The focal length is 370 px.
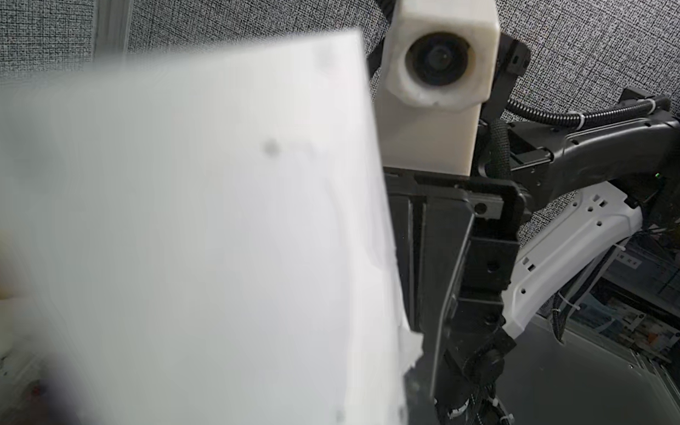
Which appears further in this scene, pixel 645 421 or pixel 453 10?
pixel 645 421

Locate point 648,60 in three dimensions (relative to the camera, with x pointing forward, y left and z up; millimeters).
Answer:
(511, -501, 231)

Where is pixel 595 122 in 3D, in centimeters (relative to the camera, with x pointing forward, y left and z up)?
(30.1, -23.5, 7.8)

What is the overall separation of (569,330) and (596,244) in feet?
1.466

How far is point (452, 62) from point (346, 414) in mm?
101

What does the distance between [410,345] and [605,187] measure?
0.388 metres

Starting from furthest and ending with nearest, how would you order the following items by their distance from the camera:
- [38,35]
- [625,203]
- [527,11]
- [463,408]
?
[38,35]
[527,11]
[463,408]
[625,203]

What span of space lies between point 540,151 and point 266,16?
0.550 meters

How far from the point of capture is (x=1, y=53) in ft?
1.977

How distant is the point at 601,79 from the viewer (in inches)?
21.33

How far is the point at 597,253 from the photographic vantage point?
1.240ft

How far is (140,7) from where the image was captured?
2.316 feet

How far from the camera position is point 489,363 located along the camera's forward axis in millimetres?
385

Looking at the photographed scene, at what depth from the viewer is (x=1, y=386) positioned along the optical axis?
0.356 m

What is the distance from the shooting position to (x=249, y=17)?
2.168ft

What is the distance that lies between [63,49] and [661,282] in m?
2.358

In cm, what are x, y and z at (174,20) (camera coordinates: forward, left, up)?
(69.8, 29.8, 33.3)

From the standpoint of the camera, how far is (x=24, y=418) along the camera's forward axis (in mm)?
284

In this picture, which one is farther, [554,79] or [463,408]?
[554,79]

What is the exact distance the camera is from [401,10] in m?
0.107

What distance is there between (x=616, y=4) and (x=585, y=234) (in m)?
0.387

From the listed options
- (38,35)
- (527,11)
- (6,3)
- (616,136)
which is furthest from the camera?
(38,35)
